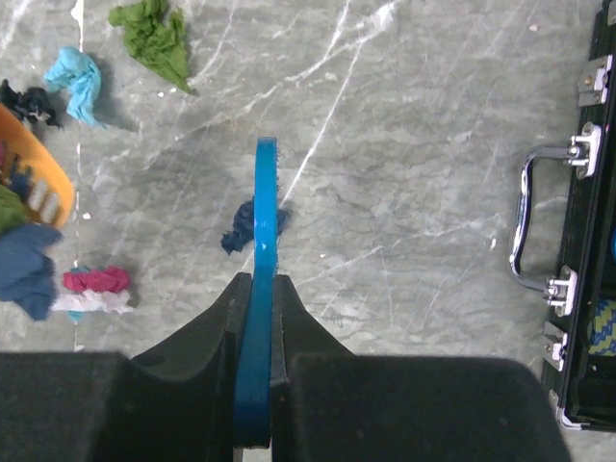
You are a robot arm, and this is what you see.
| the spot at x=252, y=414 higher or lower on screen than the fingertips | lower |
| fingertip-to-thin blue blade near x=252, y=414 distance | 6.1 cm |
